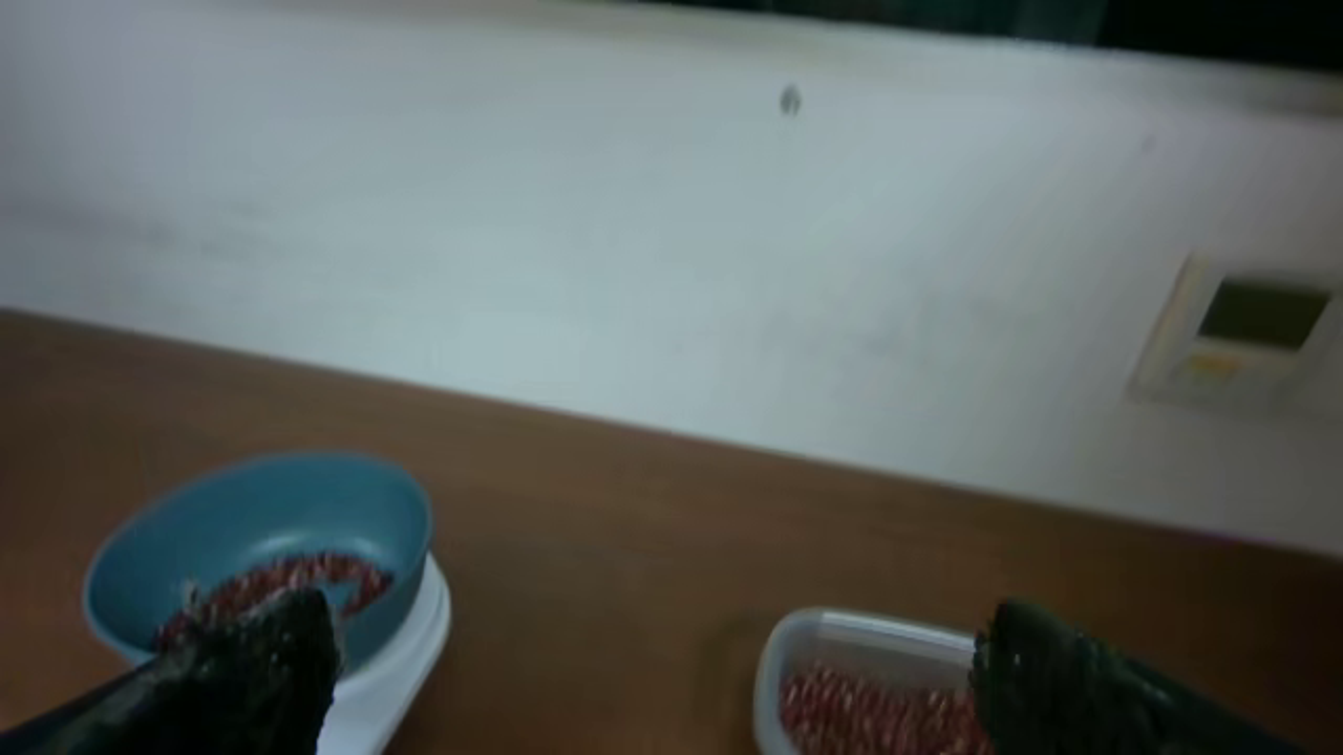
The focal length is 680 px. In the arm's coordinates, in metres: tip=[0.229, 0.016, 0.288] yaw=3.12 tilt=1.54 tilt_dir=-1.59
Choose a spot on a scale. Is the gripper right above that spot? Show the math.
Scale: pixel (374, 693)
Going straight down, the gripper lands: below the image
Gap right in the image: about -0.143 m
Gap up in the image: about 0.194 m
Image right, in the arm's axes = (cos(yaw), sin(yaw)) = (cos(3.12), sin(3.12)) = (-1.000, 0.022)
Image up, in the arm's axes = (-sin(yaw), cos(yaw)) = (-0.022, -1.000)
Move = gap right * image right + gap up * image up = -0.143 * (-1.000, 0.022) + 0.194 * (-0.022, -1.000) = (0.139, -0.197) m
Target = tip + move = (0.229, 0.016) + (0.139, -0.197) = (0.368, -0.181) m
Distance to move = sqrt(0.139^2 + (-0.197)^2) = 0.241 m
Lined up (within 0.02 m)? 0.241 >= 0.02, so no
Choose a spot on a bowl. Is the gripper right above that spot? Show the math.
Bowl: pixel (290, 504)
Going straight down, the gripper lands: below the image
Gap right in the image: about -0.232 m
Gap up in the image: about 0.293 m
Image right, in the arm's axes = (cos(yaw), sin(yaw)) = (cos(3.12), sin(3.12)) = (-1.000, 0.022)
Image up, in the arm's axes = (-sin(yaw), cos(yaw)) = (-0.022, -1.000)
Move = gap right * image right + gap up * image up = -0.232 * (-1.000, 0.022) + 0.293 * (-0.022, -1.000) = (0.226, -0.298) m
Target = tip + move = (0.229, 0.016) + (0.226, -0.298) = (0.455, -0.282) m
Distance to move = sqrt(0.226^2 + (-0.298)^2) = 0.374 m
Lined up (within 0.02 m)? 0.374 >= 0.02, so no
